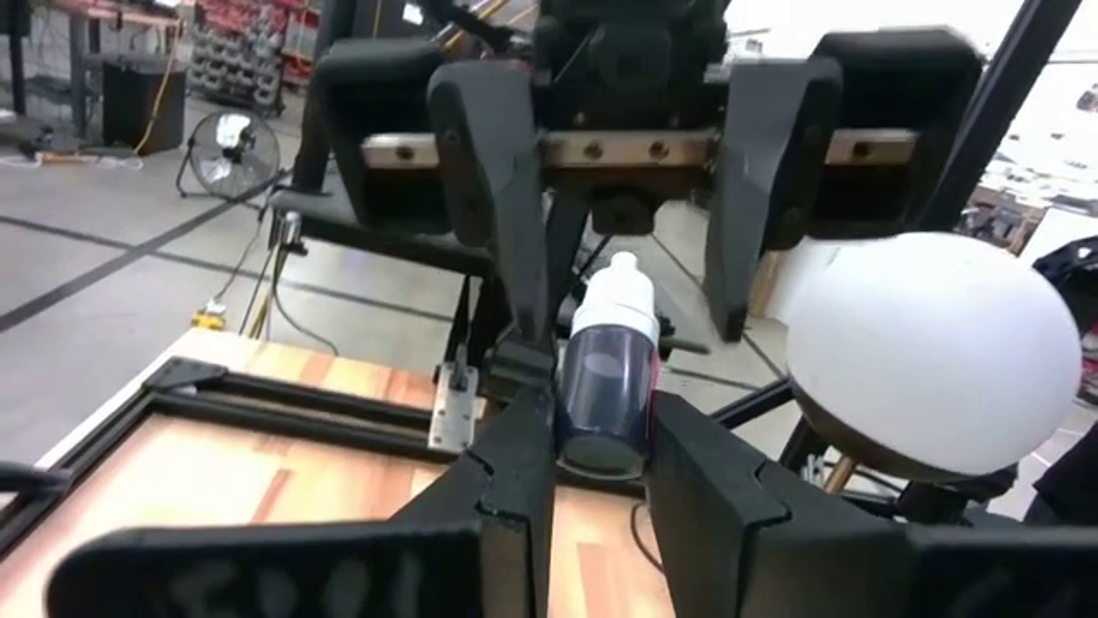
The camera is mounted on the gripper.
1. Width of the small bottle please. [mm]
17
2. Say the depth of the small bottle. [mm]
100
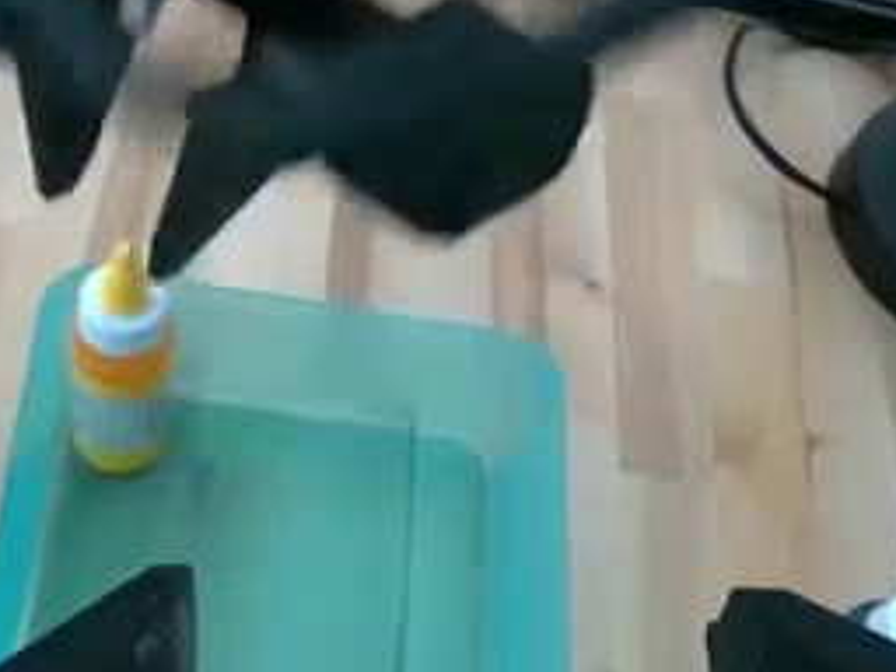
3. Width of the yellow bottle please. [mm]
31
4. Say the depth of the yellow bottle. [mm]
350
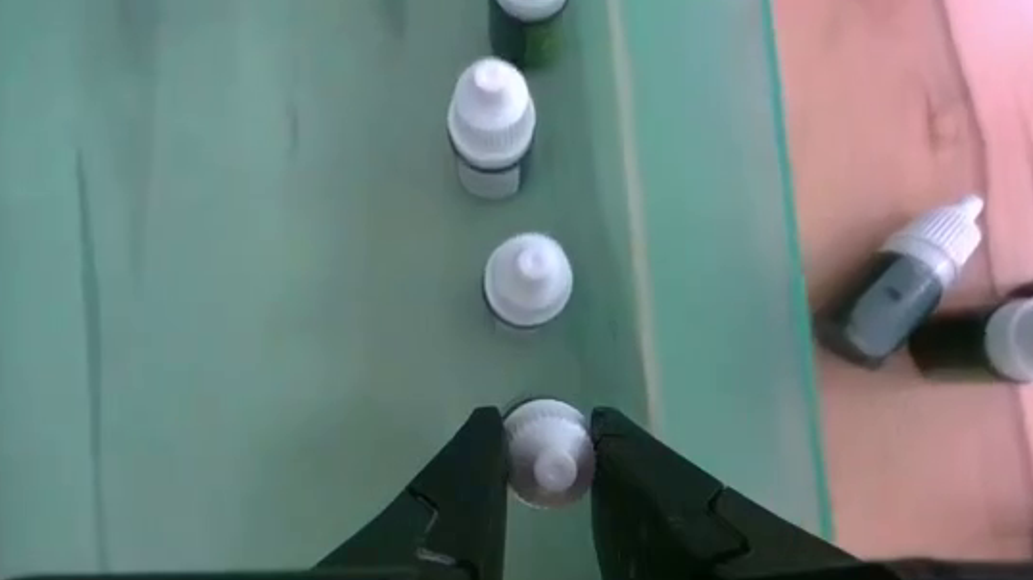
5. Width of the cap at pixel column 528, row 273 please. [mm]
17
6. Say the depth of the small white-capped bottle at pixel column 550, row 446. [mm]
95
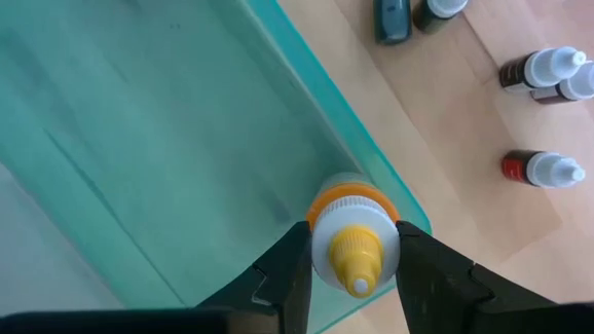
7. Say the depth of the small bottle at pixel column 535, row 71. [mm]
158
